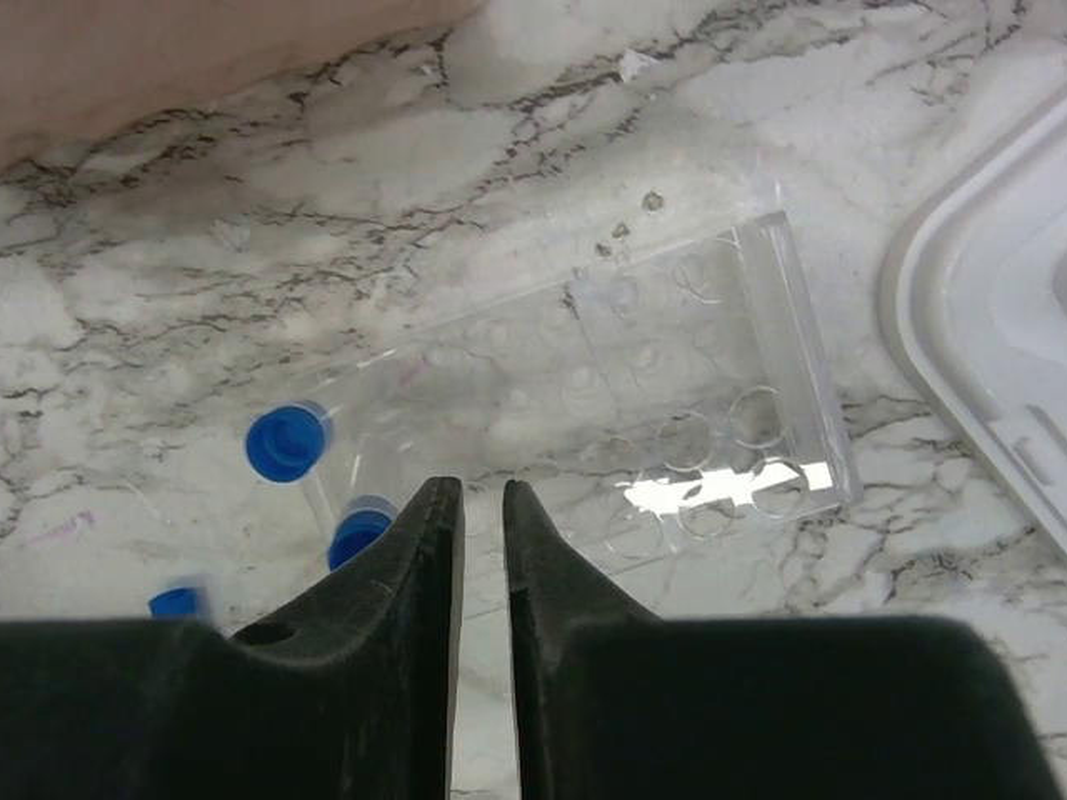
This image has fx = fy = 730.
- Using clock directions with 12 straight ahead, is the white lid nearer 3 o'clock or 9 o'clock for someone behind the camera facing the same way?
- 3 o'clock
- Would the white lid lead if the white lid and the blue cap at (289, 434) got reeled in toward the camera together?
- No
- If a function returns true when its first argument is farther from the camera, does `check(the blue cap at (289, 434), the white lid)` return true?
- No
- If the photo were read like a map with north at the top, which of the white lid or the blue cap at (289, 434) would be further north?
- The white lid
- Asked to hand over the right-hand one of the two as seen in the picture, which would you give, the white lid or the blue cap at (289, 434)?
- The white lid
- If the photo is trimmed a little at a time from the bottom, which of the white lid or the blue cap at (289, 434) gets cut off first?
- The blue cap
